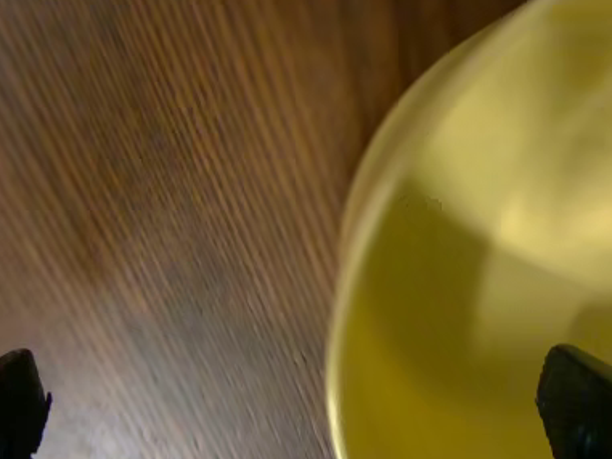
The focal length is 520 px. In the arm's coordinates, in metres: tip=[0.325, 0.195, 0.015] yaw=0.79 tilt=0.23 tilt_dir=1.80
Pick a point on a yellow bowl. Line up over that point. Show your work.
Yellow bowl: at (579, 207)
Where the gripper would land: (279, 309)
Offset right in the picture ≈ 0.067 m
Offset up in the picture ≈ 0.024 m
Picture right, in the arm's axes = (cos(yaw), sin(yaw)) = (cos(0.79), sin(0.79)) = (0.704, 0.710)
Picture up, in the arm's axes = (-sin(yaw), cos(yaw)) = (-0.710, 0.704)
Move = offset right × picture right + offset up × picture up = 0.067 × (0.704, 0.710) + 0.024 × (-0.710, 0.704) = (0.030, 0.064) m
Target = tip + move = (0.325, 0.195) + (0.030, 0.064) = (0.355, 0.259) m
Distance to move = √(0.030² + 0.064²) = 0.071 m
Lined up to begin with (within 0.02 m)? 0.071 ≥ 0.02, so no
